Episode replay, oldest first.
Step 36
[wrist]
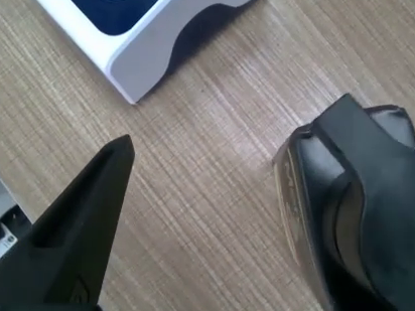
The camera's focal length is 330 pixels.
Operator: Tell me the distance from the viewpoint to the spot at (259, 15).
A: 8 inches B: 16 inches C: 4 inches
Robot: A
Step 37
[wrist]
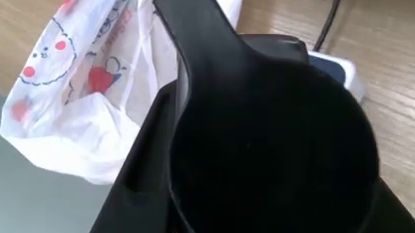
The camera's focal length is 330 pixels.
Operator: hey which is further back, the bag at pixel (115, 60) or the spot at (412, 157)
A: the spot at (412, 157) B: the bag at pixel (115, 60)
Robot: B
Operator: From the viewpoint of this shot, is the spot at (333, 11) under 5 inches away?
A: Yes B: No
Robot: B
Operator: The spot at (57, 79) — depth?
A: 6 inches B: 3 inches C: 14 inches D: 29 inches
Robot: C
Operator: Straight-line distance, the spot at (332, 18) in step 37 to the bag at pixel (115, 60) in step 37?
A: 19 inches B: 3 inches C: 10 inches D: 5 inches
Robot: C
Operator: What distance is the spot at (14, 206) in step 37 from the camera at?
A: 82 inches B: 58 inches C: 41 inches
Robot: B
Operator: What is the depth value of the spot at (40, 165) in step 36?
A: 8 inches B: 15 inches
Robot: A
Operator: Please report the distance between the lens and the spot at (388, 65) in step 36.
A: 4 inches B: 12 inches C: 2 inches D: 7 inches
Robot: D
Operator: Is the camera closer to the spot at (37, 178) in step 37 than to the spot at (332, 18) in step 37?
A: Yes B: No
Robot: B
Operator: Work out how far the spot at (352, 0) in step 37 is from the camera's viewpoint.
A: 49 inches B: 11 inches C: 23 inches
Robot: B
